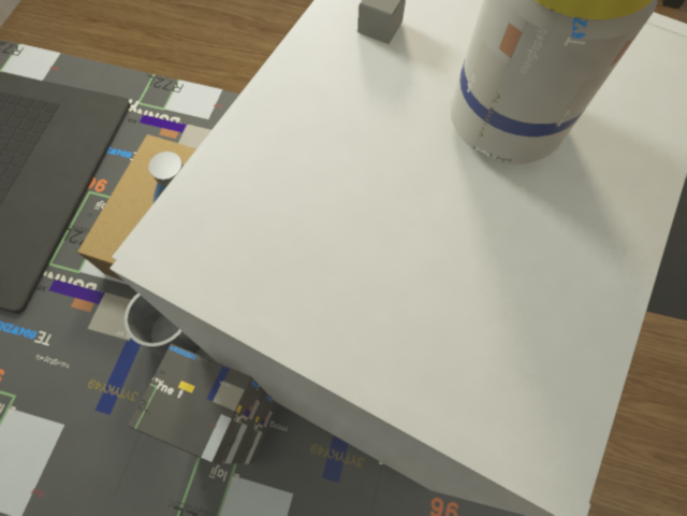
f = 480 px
Input: Find the real distance, not the image one, between the cube at <380, 18> and the surface at <638, 401>. Round it. Use a full sentence.
Output: The distance of the cube at <380, 18> from the surface at <638, 401> is about 141 centimetres.
Input: How far away from the viewer does the box at <204, 409> sit? Round it. Use a full sentence.
Output: Relative to the camera, the box at <204, 409> sits at a depth of 37 centimetres.
Input: Does the gap between the lens and the cube at <380, 18> exceed 37 centimetres? Answer yes or no.
Output: no
Input: camera to the surface at <649, 319> distance pls
Round it. Use a full sentence.
Output: The estimated depth of the surface at <649, 319> from the camera is 142 centimetres.
Input: distance between the box at <204, 409> and the surface at <649, 319>? Round it. Use a full sentence.
Output: The actual distance between the box at <204, 409> and the surface at <649, 319> is close to 146 centimetres.
Input: The surface at <415, 71> — depth? Round it. Use a full sentence.
Output: From the lens, the surface at <415, 71> is about 30 centimetres away.
Input: Give me the difference in range between the surface at <638, 401> and the surface at <648, 175>, the first being farther. Round it. Use a full sentence.
Output: The depth of the surface at <638, 401> exceeds that of the surface at <648, 175> by 106 centimetres.
